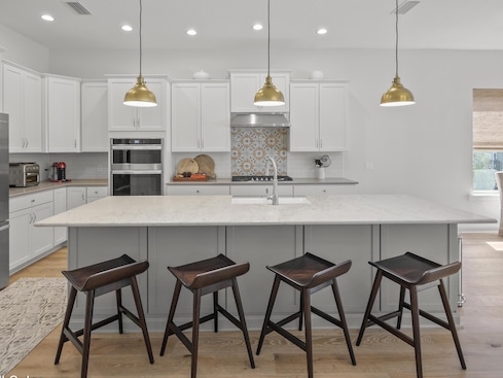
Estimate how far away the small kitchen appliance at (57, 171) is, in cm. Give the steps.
Endpoints: (57, 161), (57, 182)
Real size ≈ 31.0 cm
Size in the image = 182 - 161 = 21 px
Focal length ≈ 320 px
Depth = focal length * real size / size in the image = 320 * 31.0 / 21 = 472.4 cm
